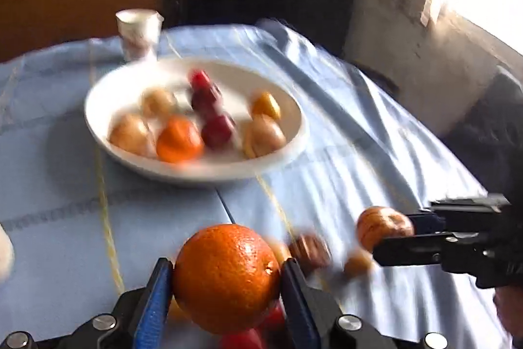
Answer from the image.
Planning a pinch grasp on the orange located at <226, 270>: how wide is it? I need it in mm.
40 mm
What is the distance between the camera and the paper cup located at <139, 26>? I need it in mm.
414 mm
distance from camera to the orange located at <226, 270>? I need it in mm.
103 mm
